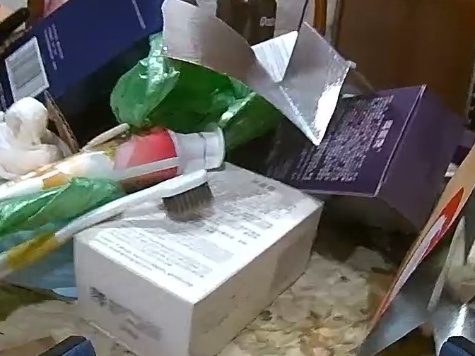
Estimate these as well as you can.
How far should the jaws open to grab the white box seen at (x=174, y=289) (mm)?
About 68 mm

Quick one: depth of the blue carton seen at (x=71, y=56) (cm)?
About 29.3 cm

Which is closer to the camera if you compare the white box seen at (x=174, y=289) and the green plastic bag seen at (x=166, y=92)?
The white box

